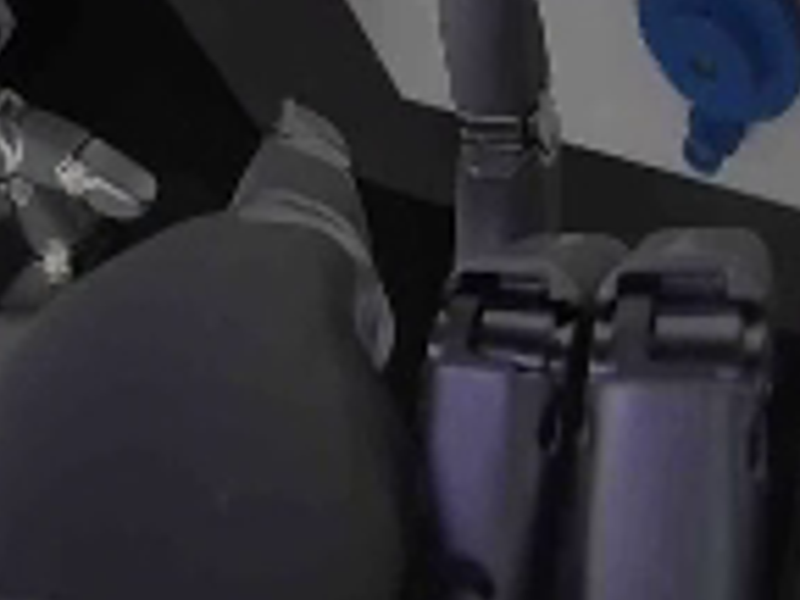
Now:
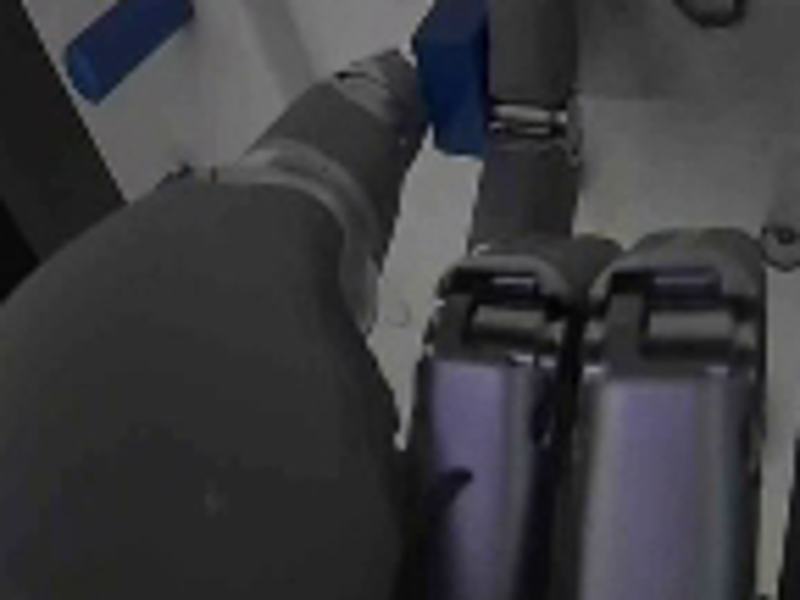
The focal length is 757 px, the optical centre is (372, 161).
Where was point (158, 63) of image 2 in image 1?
out of view
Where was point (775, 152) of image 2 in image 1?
out of view
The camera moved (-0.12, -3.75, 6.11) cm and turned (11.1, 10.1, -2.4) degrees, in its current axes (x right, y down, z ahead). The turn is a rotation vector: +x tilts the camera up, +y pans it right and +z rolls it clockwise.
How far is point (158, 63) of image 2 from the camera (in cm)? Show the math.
In image 1: out of view, so can't triangulate
Estimated depth ~ 24.2 cm
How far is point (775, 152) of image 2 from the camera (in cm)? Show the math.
In image 1: out of view, so can't triangulate
Estimated depth ~ 13.6 cm
